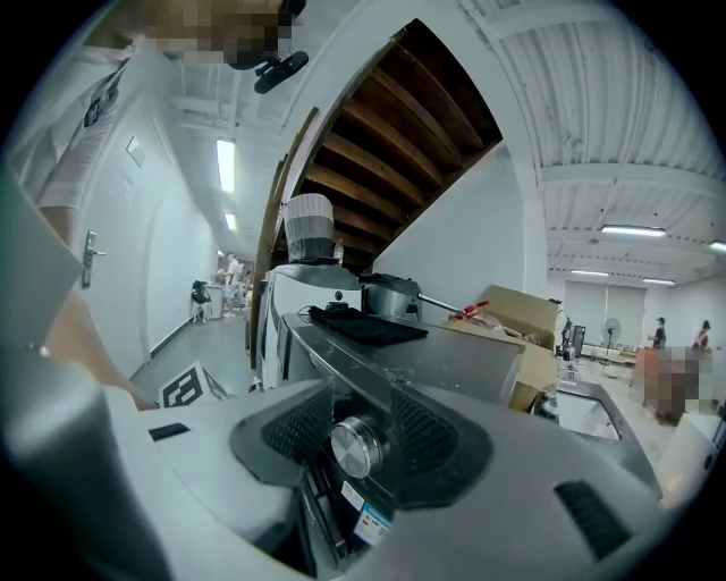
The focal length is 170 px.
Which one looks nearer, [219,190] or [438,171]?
[438,171]

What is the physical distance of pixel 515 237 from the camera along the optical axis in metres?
1.105

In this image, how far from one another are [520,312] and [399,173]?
1.540m

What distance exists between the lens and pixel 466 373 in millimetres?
186

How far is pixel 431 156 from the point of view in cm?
123.9

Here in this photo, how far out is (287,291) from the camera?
855 mm

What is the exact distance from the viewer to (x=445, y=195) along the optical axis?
1.512m

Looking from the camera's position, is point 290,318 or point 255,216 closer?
point 290,318

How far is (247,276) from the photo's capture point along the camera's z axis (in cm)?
356.3

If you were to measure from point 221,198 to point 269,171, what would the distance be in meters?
1.403

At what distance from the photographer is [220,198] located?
7.914 ft

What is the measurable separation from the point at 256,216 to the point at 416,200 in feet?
11.031

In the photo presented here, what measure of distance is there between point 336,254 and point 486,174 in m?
1.595

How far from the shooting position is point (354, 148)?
41.82 inches

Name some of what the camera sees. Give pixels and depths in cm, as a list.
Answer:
- cardboard box [516, 312]: 100.5 cm
- dial [357, 445]: 13.4 cm

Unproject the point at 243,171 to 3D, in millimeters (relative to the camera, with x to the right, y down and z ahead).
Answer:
(-1746, -1802, 1876)

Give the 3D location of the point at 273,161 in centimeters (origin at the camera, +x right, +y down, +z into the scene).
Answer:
(-117.4, -176.3, 177.1)
